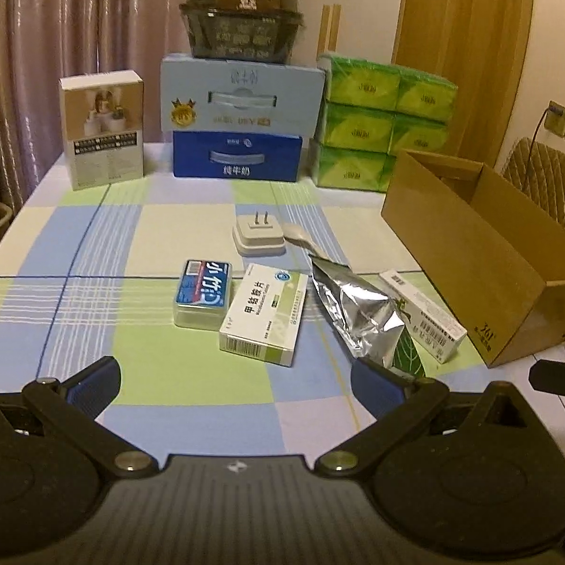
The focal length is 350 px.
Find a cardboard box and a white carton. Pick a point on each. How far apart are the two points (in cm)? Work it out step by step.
Cardboard box: at (516, 280), depth ~ 28.3 cm
White carton: at (261, 323), depth ~ 33.4 cm
Difference across the image ~ 27.1 cm
Depth difference = 33.4 - 28.3 = 5.1 cm
Distance = sqrt(difference across the image**2 + depth difference**2) = sqrt(27.1**2 + 5.1**2) = 27.6 cm
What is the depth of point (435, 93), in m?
0.51
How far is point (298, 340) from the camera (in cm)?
35.1
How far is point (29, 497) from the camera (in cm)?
4.3
